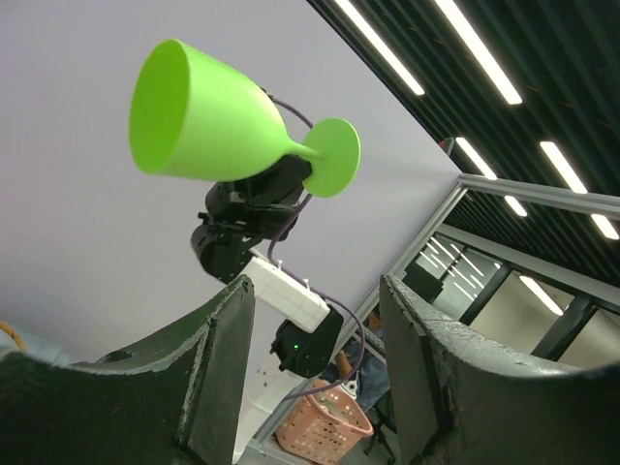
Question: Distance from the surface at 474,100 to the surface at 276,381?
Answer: Roughly 2.812 m

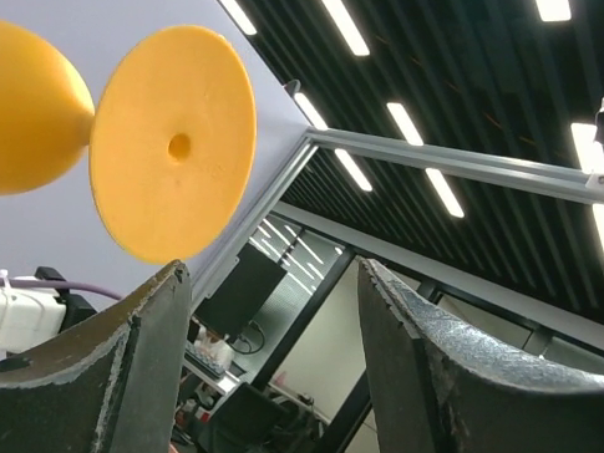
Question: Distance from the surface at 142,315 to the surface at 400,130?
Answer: Roughly 3.085 m

